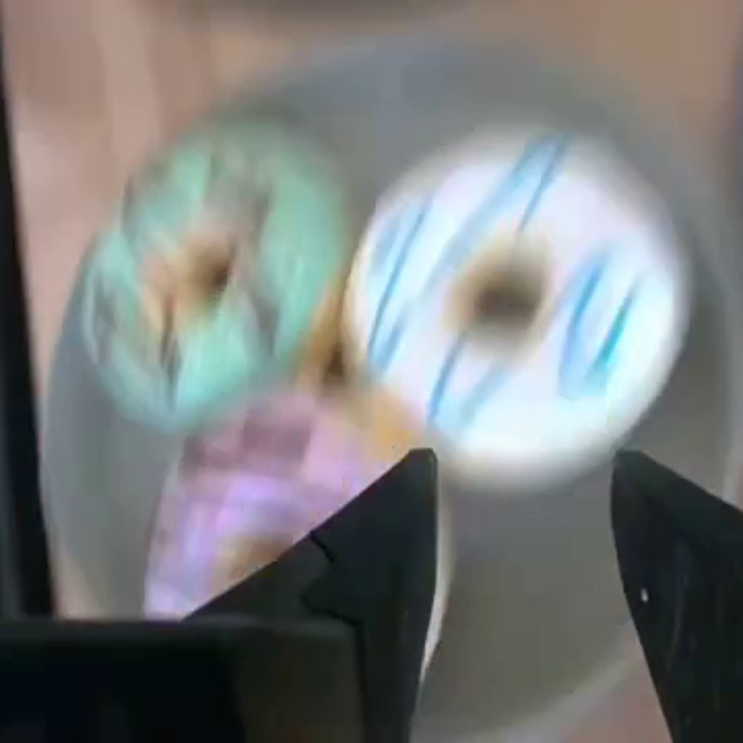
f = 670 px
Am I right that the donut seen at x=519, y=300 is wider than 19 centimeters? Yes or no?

no

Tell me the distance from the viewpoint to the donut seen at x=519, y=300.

Looks like 15.0 centimeters.

